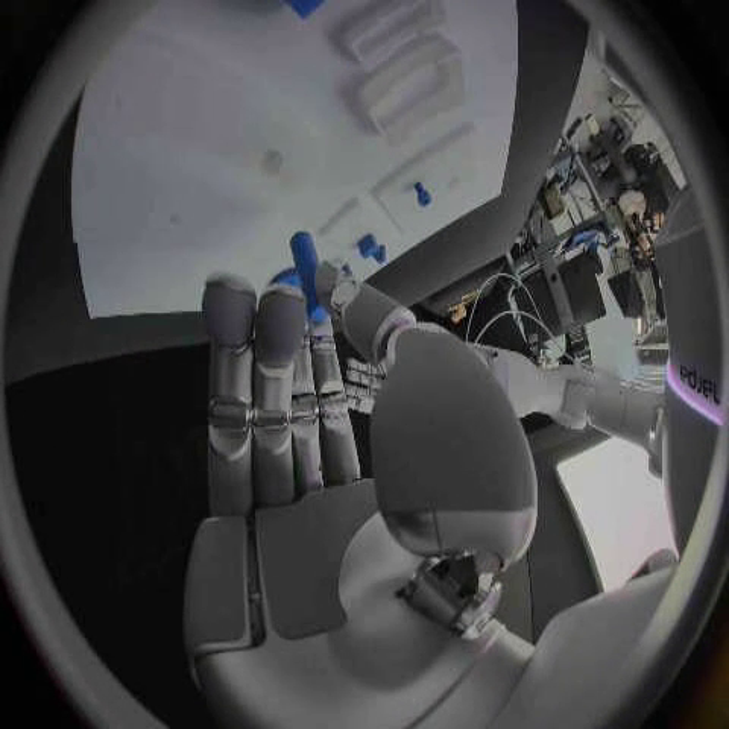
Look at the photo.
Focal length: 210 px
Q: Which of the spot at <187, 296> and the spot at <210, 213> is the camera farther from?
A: spot at <187, 296>
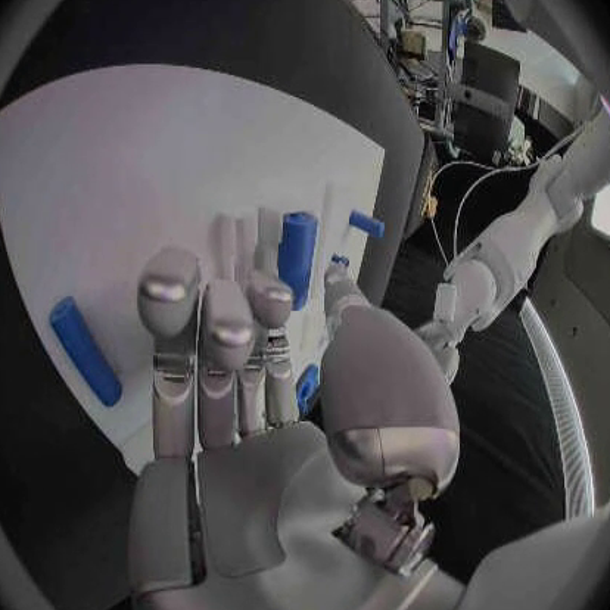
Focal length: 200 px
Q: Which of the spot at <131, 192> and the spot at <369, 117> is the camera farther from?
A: spot at <369, 117>
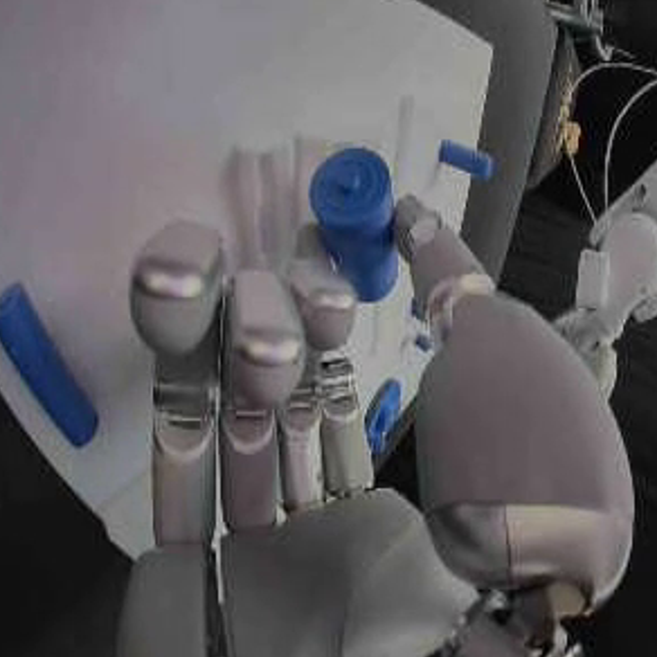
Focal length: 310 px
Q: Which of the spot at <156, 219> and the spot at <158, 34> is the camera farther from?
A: spot at <156, 219>
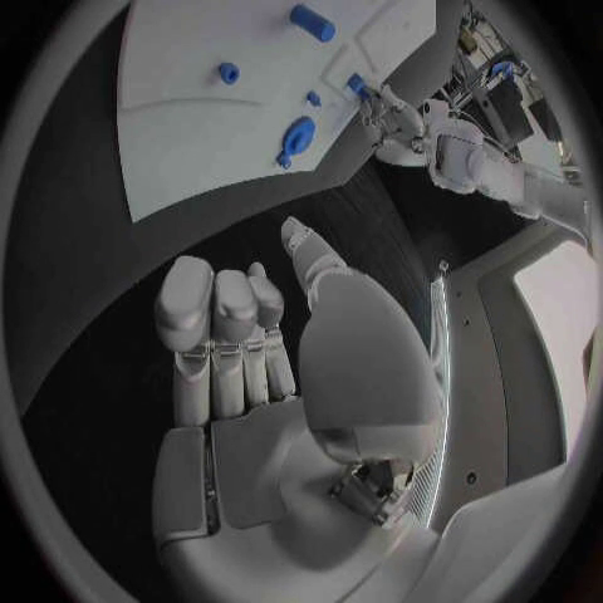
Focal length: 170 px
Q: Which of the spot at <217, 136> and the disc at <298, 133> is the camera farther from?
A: disc at <298, 133>
